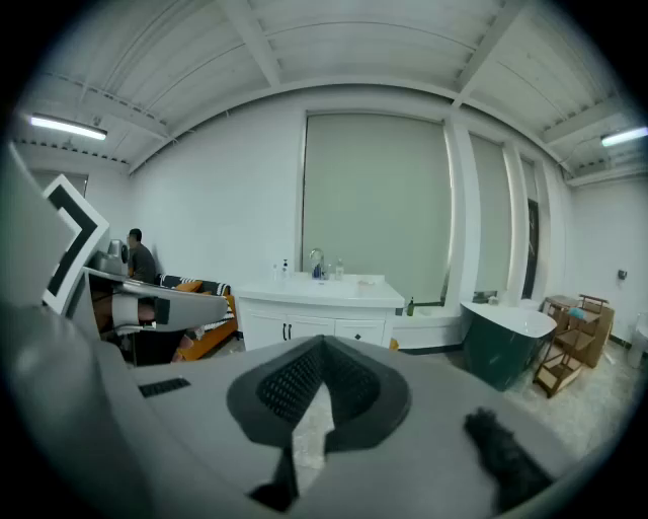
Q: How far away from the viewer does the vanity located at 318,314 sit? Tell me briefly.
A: The camera is 0.84 m from the vanity located at 318,314.
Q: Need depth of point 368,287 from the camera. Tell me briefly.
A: About 1.05 m.
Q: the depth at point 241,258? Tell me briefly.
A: Looks like 1.36 m.
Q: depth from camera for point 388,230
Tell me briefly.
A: Looks like 1.37 m.
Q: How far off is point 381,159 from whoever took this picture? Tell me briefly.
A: 1.30 m or so.
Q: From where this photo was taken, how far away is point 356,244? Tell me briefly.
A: Around 1.41 m.
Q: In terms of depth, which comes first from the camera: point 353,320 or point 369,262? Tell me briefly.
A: Point 353,320 is nearer.
